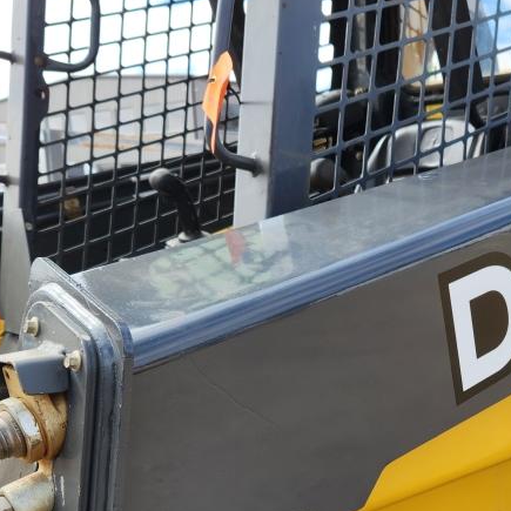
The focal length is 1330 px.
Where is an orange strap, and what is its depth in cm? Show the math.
Position in the image: (216, 95)
Edges: (209, 150), (224, 52)
Apparent size = √((224 − 209)² + (150 − 52)²) = 99 px
Physical size ≈ 15.1 cm
Distance = focal length × physical size ÷ apparent size = 1330 × 15.1 ÷ 99 = 202.9 cm
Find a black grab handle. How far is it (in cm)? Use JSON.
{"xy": [223, 46], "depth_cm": 196.0}
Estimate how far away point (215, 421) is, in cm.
165.0
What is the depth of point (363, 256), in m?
1.798
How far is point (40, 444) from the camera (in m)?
1.583
